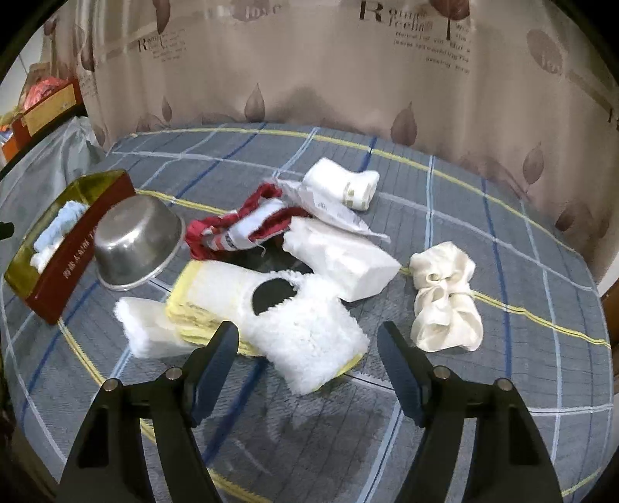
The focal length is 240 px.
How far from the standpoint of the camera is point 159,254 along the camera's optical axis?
20.5 centimetres

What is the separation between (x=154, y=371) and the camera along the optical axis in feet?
0.457

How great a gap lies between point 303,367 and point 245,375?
52mm

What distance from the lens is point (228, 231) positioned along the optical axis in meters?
0.166

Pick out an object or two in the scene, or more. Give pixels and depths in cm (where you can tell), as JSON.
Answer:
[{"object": "white packet", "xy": [340, 259], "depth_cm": 15.6}, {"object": "upturned steel bowl", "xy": [135, 244], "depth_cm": 18.3}, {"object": "curtain", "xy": [348, 70], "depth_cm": 29.1}, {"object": "rolled white sock", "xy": [340, 186], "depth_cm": 25.5}, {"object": "knotted cream cloth", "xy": [445, 298], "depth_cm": 15.4}, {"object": "tray", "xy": [73, 255]}]

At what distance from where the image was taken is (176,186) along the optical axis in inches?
11.49

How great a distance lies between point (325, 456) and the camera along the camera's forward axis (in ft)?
0.371

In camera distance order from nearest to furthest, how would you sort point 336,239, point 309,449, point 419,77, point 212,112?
point 309,449 < point 336,239 < point 419,77 < point 212,112

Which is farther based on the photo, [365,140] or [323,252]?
[365,140]

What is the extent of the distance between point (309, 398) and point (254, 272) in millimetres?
95

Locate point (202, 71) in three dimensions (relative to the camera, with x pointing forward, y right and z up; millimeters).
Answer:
(341, -222, 402)

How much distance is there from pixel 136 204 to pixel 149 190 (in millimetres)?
112

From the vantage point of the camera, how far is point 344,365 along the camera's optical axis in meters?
0.127

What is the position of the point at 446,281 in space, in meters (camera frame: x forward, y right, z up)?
(0.174, 0.115, -0.015)

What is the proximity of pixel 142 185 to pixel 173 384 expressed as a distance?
14.42 inches

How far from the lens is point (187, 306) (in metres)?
0.133

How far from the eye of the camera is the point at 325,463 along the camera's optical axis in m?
0.110

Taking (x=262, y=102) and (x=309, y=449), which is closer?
(x=309, y=449)
